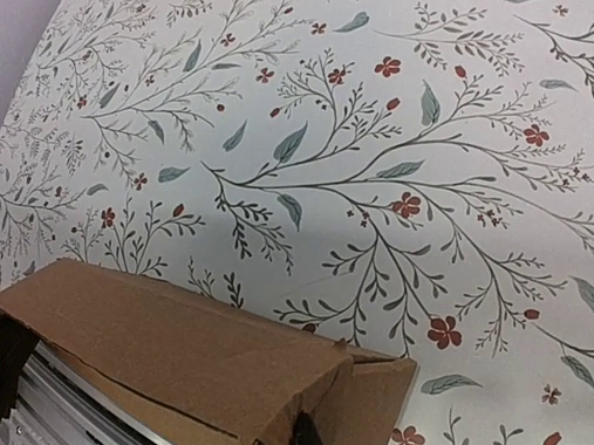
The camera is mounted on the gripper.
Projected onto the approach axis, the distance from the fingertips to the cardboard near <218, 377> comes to 17 mm.
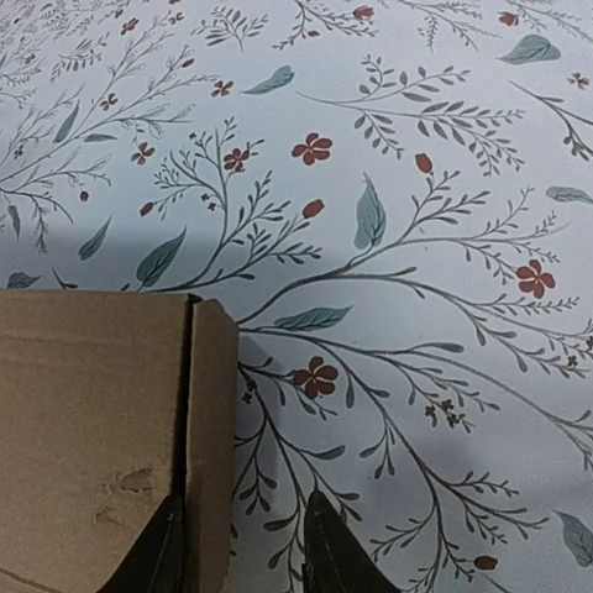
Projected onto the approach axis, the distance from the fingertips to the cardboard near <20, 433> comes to 17 mm.
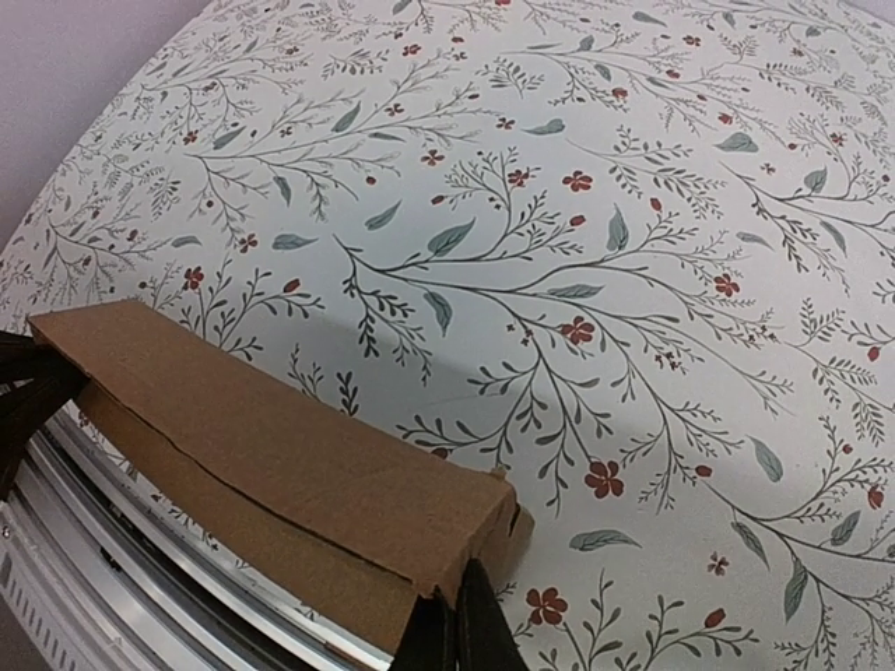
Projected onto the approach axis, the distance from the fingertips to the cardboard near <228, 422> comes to 44 mm.
